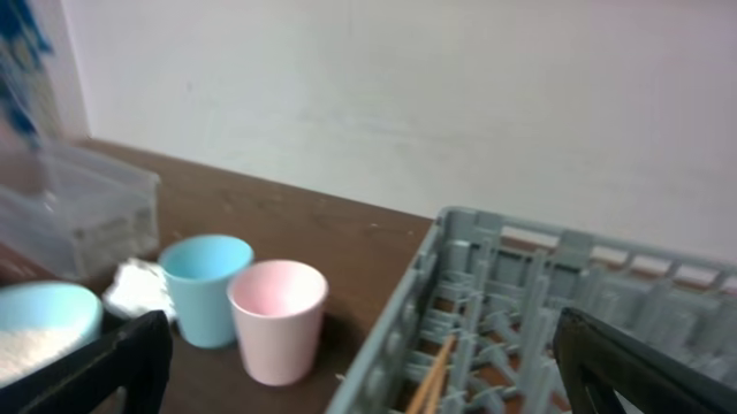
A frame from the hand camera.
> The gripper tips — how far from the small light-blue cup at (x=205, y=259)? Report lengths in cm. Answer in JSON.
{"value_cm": 30.9}
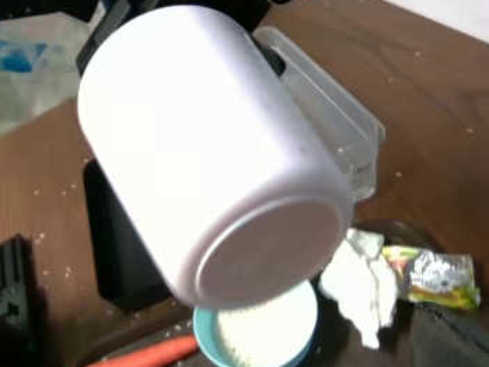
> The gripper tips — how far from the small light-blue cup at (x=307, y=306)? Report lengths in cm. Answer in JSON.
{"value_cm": 35.9}
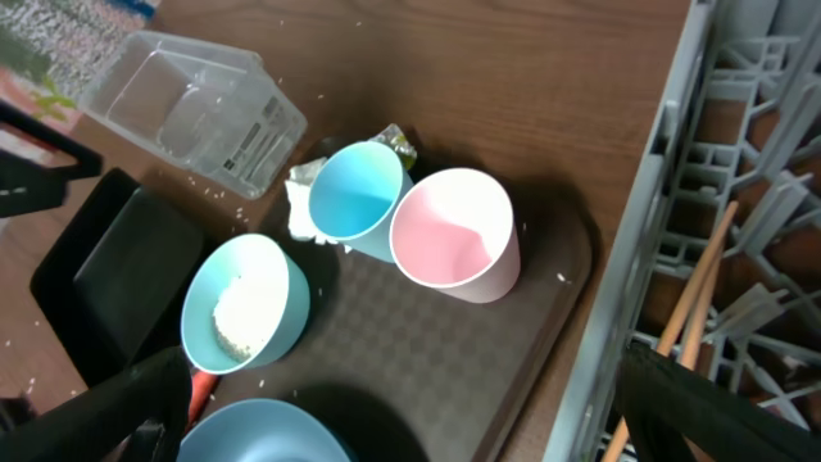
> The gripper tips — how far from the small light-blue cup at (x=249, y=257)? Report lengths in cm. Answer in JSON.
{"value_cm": 32.9}
